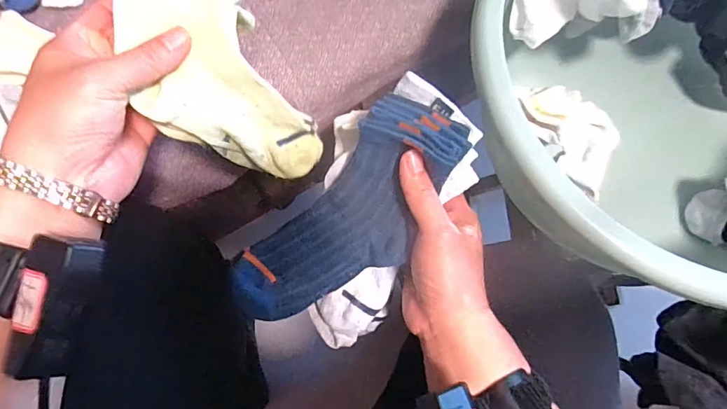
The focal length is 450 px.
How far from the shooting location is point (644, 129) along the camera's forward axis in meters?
0.547

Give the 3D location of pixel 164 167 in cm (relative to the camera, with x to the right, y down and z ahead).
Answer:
(-18.6, -3.4, 41.8)

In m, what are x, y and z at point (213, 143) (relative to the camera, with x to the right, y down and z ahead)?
(-0.103, -0.042, 0.308)

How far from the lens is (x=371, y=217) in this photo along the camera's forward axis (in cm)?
33.6

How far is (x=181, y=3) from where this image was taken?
10.93 inches

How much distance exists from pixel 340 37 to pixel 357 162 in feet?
0.568

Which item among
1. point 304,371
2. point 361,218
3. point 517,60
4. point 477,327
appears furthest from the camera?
point 304,371

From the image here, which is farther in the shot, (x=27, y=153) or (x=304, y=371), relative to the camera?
(x=304, y=371)

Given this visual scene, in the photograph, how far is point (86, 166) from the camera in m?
0.251

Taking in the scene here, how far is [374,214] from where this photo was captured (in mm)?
336

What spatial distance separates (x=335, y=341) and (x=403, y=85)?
0.216 m

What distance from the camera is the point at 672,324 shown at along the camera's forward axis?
44.6 centimetres

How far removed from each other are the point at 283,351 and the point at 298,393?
7.4 cm

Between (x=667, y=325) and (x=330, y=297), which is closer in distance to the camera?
(x=330, y=297)

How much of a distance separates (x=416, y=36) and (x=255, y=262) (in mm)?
282

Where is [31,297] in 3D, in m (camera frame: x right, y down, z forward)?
(-0.159, 0.044, 0.215)

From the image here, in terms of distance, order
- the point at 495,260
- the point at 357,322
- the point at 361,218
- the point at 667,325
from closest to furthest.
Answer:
the point at 361,218
the point at 357,322
the point at 667,325
the point at 495,260

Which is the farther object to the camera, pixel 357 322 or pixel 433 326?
pixel 357 322

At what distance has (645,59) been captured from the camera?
1.736 feet

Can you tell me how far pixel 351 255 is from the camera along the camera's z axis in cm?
33.9

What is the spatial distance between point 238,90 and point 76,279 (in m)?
0.148

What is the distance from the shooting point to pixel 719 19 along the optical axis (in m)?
0.442

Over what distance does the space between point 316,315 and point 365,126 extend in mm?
175
